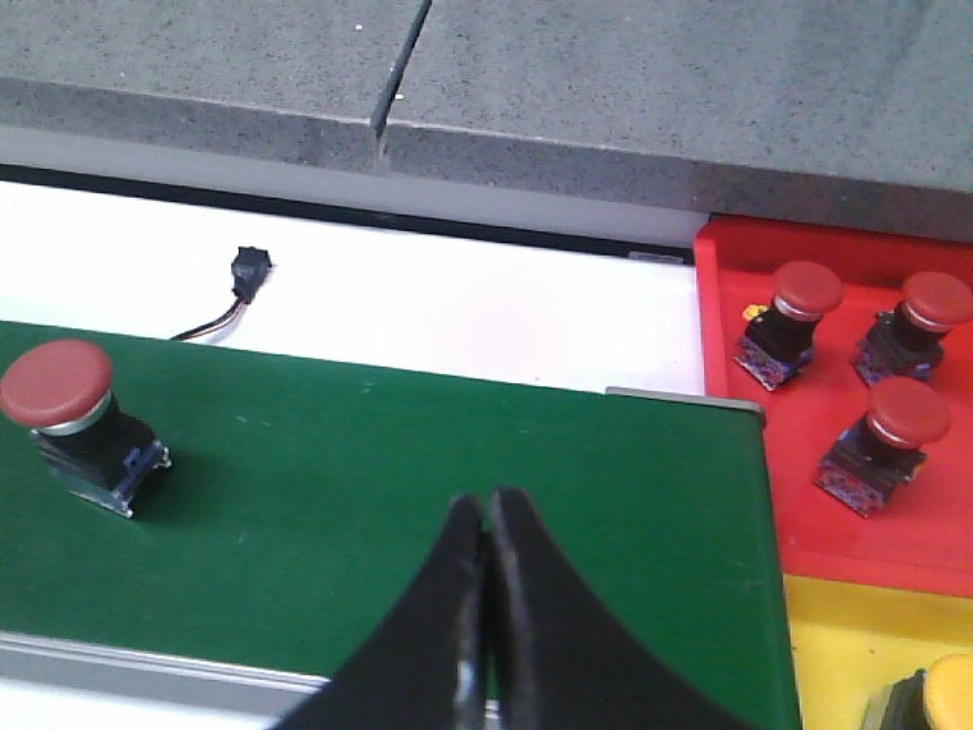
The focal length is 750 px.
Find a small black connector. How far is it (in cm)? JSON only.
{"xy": [251, 265], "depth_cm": 49.1}
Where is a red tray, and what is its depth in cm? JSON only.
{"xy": [914, 546], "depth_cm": 39.5}
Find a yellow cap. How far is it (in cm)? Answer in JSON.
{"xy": [947, 692], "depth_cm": 27.9}
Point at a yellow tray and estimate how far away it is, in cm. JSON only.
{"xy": [859, 637], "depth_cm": 36.5}
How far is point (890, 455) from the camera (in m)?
0.371
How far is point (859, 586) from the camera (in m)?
0.353
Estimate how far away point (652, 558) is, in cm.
31.8
